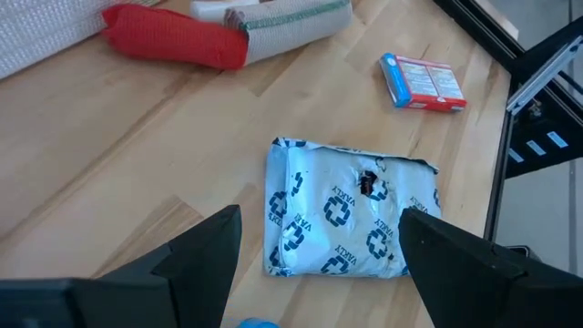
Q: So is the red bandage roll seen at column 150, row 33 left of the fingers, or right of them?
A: Left.
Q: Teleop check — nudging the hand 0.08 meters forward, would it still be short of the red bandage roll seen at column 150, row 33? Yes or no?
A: Yes.
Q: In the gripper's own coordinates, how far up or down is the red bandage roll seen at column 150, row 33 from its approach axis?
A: 0.078 meters up.
